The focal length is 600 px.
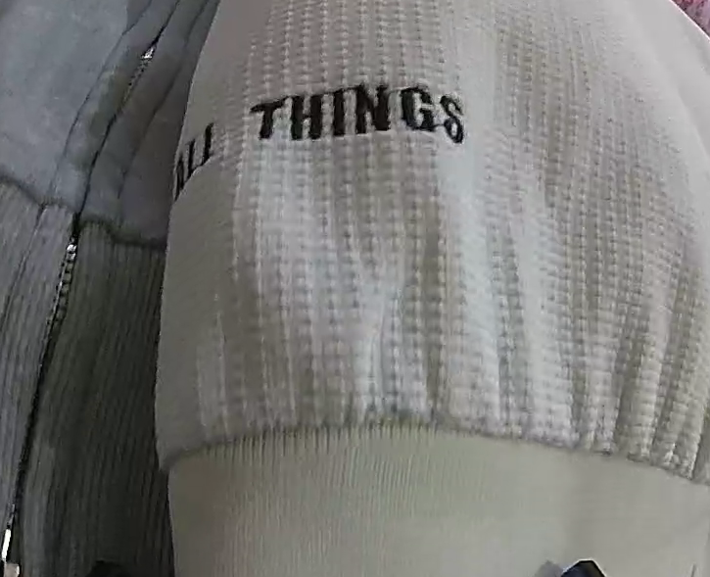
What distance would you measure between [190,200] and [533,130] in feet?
0.23

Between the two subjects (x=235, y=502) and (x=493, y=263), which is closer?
(x=235, y=502)

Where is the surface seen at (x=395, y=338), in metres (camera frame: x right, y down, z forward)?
(0.006, 0.007, 0.090)

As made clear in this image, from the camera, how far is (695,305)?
5.18 inches

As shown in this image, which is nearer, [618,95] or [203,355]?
[203,355]

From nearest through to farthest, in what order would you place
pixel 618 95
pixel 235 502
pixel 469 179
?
pixel 235 502
pixel 469 179
pixel 618 95

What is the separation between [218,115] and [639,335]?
96 mm

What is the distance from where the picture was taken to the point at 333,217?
9.4 cm

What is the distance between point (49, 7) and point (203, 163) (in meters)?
0.09

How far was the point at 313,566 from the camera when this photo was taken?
8.1 cm

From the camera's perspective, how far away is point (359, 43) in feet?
0.34

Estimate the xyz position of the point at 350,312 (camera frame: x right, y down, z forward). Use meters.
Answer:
(-0.001, 0.004, 0.089)

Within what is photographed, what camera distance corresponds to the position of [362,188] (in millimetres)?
95

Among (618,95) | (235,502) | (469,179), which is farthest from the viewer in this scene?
(618,95)

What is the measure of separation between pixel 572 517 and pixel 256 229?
8.0 cm

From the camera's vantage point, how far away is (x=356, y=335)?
0.09m

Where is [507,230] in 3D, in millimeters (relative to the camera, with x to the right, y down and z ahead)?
(28, -11, 108)

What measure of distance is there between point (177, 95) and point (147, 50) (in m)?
0.02

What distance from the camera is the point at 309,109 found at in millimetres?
100

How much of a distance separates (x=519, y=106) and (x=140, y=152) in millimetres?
85

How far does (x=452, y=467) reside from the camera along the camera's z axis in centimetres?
9.2

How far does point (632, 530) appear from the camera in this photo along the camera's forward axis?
0.387ft

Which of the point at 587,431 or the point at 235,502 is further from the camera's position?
the point at 587,431
